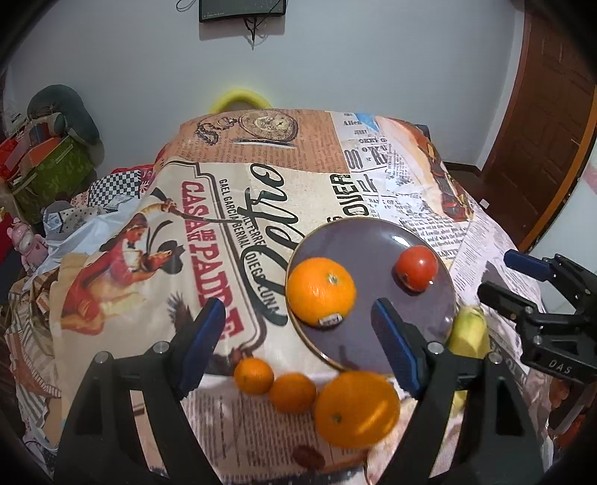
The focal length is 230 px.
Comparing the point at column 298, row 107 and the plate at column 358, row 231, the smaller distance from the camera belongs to the plate at column 358, row 231.
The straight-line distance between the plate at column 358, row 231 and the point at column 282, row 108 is 43.4 inches.
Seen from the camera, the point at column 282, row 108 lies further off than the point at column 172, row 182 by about 31.6 inches.
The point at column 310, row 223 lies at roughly 12.8 inches from the camera.
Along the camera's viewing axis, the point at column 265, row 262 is 10.1 inches out.
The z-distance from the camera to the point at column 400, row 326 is 3.2 inches.
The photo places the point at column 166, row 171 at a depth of 12.0 inches.
